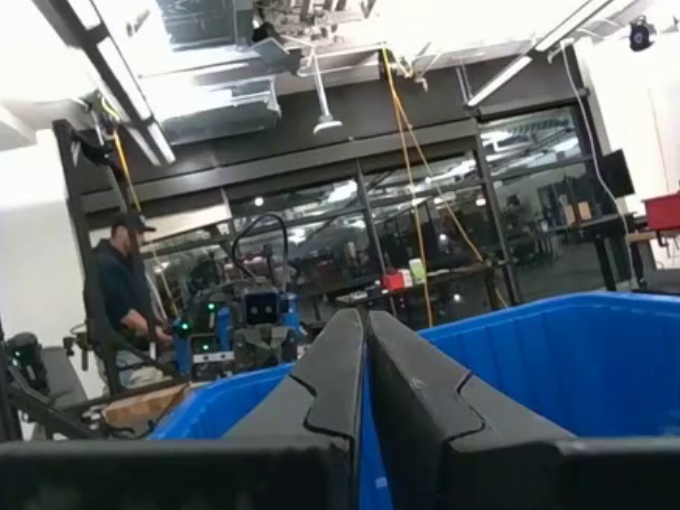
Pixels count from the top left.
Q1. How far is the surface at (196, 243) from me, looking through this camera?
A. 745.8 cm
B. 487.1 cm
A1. B.

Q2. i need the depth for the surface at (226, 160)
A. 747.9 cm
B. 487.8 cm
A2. B.

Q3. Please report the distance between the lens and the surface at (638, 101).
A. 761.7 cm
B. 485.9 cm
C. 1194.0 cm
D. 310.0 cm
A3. B.

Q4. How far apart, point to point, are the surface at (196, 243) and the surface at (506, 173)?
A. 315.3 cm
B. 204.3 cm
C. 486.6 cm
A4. A.

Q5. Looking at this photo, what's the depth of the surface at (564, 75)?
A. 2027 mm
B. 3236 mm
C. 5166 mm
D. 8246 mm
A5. C.

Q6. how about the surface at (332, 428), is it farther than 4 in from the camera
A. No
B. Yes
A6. A.

